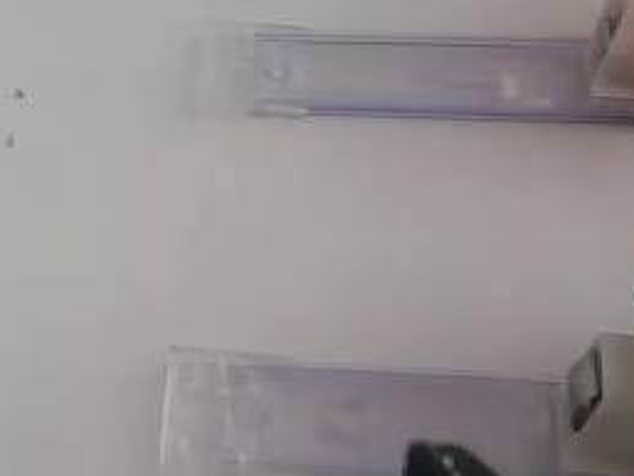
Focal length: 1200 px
What depth would a depth sensor at the camera report for the spot at (x=334, y=452)? 337 mm.
I want to know how far the spot at (x=294, y=176) is from the camera. 386 mm.
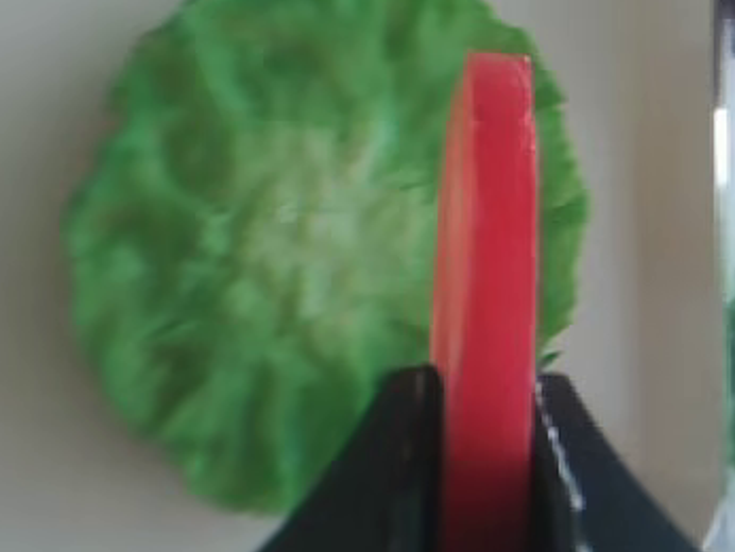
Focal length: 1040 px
What depth would a depth sensor at the camera report for the spot at (x=727, y=446)? 294 mm.
I want to know how far the spot at (x=306, y=56) is from the camera. 212 mm.
